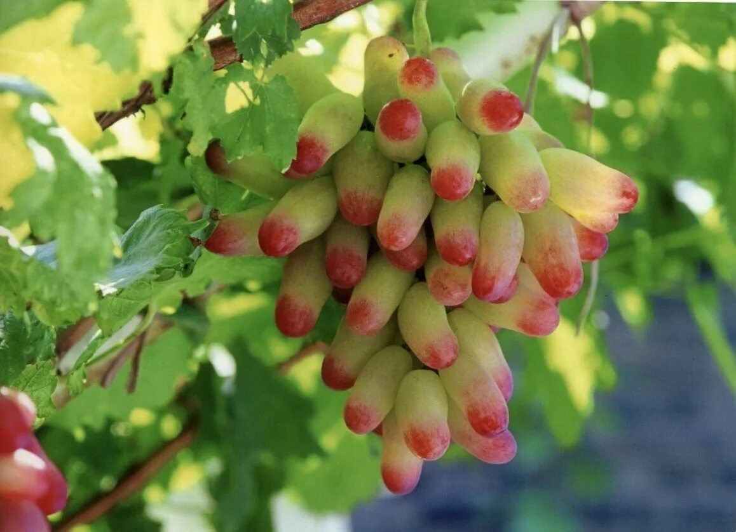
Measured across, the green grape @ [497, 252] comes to 1.5 cm.
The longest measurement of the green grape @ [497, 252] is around 3.6 cm.
